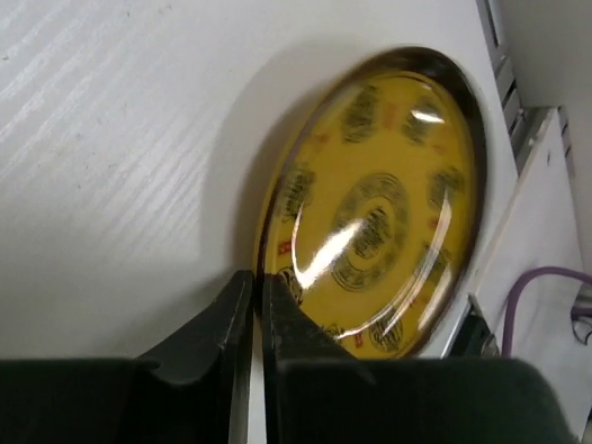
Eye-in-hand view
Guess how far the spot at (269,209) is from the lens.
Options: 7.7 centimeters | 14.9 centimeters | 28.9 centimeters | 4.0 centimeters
14.9 centimeters
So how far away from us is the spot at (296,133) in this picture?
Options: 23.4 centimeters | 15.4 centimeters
15.4 centimeters
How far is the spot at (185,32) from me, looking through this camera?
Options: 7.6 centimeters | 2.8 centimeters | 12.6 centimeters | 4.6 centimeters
12.6 centimeters
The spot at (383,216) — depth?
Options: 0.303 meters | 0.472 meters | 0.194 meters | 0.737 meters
0.194 meters
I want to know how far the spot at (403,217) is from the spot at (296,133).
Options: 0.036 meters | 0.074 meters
0.074 meters
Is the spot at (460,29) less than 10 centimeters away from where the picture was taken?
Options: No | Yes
No
